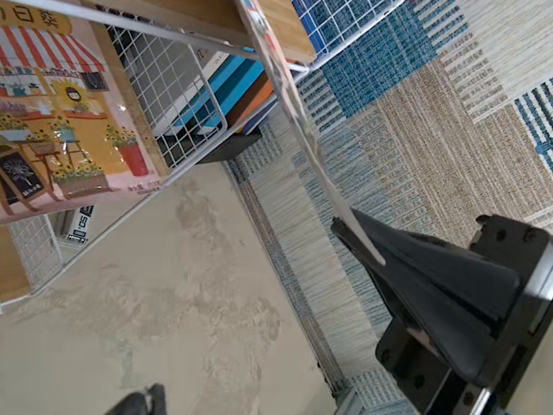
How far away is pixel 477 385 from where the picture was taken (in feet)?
0.557

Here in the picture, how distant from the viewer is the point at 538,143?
1.785 feet

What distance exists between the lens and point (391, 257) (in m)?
0.172

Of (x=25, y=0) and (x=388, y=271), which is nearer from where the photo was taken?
(x=25, y=0)

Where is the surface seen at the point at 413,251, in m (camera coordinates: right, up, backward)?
(0.060, -0.018, -0.171)

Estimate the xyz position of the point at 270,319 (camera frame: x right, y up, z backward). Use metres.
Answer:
(-0.004, -0.180, -0.741)

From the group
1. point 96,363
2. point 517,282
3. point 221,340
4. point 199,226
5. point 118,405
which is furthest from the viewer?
point 199,226

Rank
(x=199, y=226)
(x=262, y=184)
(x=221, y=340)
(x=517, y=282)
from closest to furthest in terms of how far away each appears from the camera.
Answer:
(x=517, y=282) → (x=221, y=340) → (x=199, y=226) → (x=262, y=184)

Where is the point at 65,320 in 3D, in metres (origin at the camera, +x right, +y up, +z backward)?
(-0.226, -0.116, -0.524)

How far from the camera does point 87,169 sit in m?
0.305

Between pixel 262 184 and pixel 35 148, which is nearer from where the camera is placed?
pixel 35 148

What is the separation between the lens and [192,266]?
674 millimetres

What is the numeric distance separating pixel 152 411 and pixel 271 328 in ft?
2.150

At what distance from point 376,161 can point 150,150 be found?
446 millimetres

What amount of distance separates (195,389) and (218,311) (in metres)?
0.113

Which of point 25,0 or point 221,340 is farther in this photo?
point 221,340

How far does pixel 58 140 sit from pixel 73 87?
4.8cm

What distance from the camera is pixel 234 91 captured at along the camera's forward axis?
600mm

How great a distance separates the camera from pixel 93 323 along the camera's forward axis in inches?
21.33

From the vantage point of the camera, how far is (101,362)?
53.1 centimetres

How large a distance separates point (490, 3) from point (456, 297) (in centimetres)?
55.1

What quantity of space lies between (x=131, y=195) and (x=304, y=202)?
51.4 centimetres

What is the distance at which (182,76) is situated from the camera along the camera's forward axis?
54.3 cm
